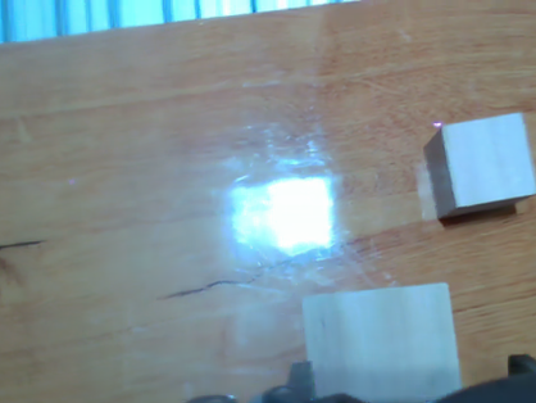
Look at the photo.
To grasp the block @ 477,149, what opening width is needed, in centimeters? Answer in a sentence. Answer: Measured across, the block @ 477,149 comes to 7.4cm.
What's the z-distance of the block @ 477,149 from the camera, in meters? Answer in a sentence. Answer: The camera is separated from the block @ 477,149 by 0.413m.
